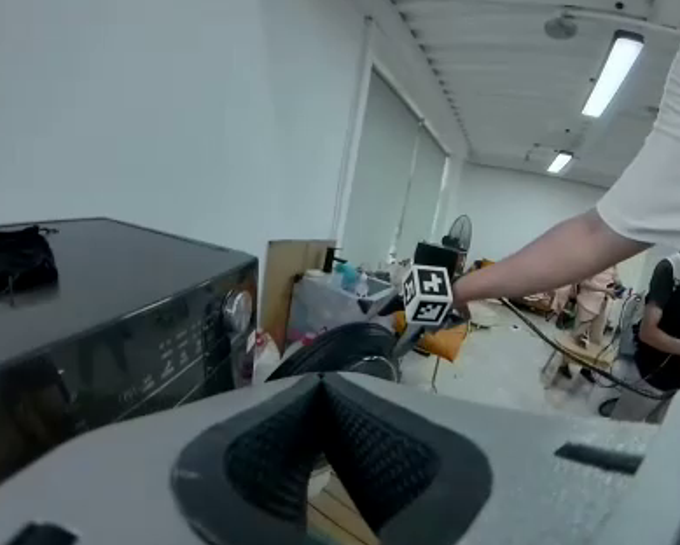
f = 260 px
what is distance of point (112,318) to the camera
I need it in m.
About 0.172 metres.

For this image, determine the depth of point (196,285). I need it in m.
Somewhere near 0.278 metres.

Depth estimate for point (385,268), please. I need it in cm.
I'd estimate 347.1 centimetres.

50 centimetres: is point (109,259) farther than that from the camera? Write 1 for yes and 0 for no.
0

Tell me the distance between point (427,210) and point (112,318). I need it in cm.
About 485.7 centimetres.

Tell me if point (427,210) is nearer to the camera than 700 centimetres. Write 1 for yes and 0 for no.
1

